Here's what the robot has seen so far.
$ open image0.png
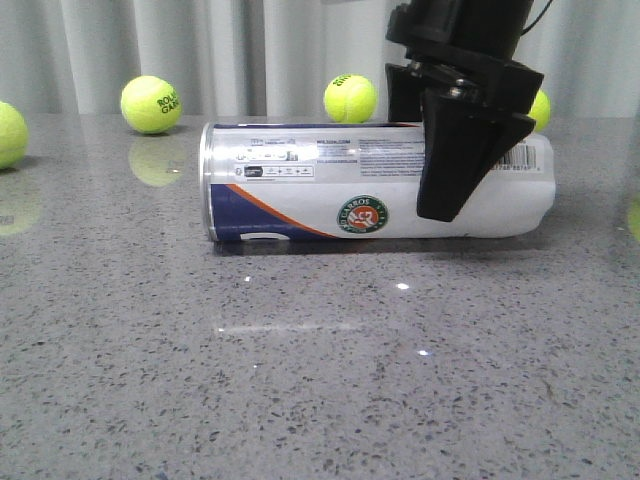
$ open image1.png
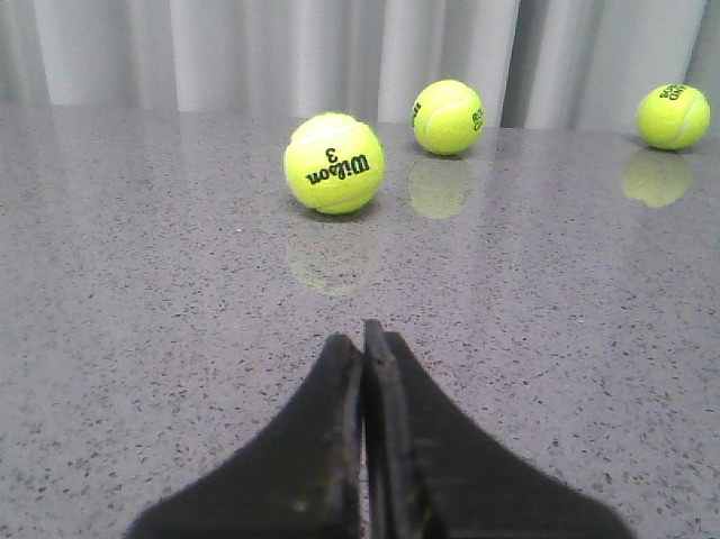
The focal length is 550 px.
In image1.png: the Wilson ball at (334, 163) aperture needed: 2.7 in
